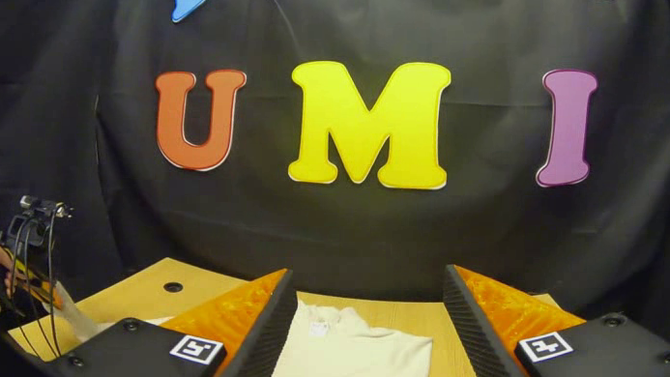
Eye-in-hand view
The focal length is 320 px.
How far does pixel (225, 16) lie from the point of view of this shot?
A) 68.2 centimeters
B) 120.0 centimeters
Answer:
A) 68.2 centimeters
depth from camera for pixel (337, 47)
A) 157.6 centimeters
B) 43.1 centimeters
C) 102.3 centimeters
D) 66.4 centimeters
Answer:
D) 66.4 centimeters
What's the camera depth reading for pixel (607, 291)?
A) 64.6 centimeters
B) 98.9 centimeters
Answer:
A) 64.6 centimeters
What distance is pixel (351, 84) from the camera at?
A) 106.3 centimeters
B) 42.0 centimeters
C) 26.4 centimeters
D) 66.8 centimeters
Answer:
D) 66.8 centimeters
Looking at this photo, what's the depth of pixel (189, 61)?
A) 133.3 centimeters
B) 71.9 centimeters
Answer:
B) 71.9 centimeters
